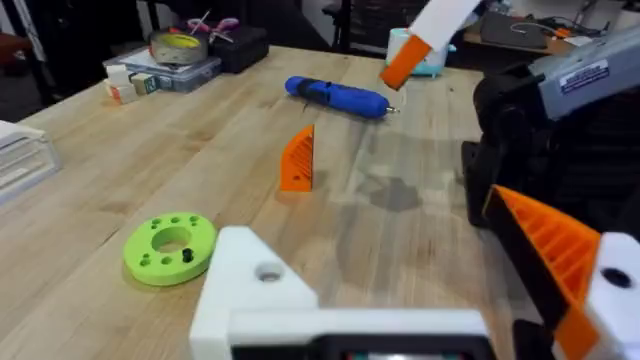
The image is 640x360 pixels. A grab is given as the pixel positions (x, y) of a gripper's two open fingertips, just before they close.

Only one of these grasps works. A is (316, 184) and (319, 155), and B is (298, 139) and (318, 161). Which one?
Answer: B

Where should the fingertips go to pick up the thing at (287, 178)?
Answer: [[272, 151], [325, 150]]

